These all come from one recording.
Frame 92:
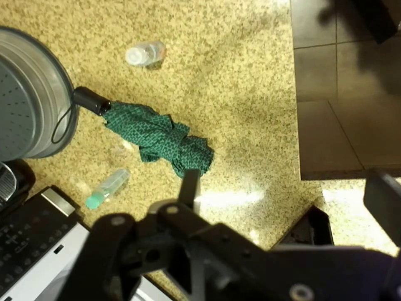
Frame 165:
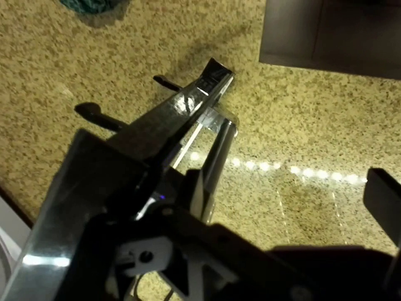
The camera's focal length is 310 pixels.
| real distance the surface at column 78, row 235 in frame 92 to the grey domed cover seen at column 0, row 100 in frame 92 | 302 millimeters |
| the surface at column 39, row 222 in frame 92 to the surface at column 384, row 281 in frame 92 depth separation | 543 millimeters |
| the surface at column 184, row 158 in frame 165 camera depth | 435 millimeters |
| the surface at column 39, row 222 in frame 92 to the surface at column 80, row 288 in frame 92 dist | 618 millimeters |
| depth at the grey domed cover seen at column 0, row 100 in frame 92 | 557 millimeters |
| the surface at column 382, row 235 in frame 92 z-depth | 561 millimeters |
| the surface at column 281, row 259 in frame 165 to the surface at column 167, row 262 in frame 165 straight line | 47 millimeters |
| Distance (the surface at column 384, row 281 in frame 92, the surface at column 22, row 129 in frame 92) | 615 millimeters |
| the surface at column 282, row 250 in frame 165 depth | 95 millimeters |
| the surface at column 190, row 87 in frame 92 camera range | 549 millimeters |
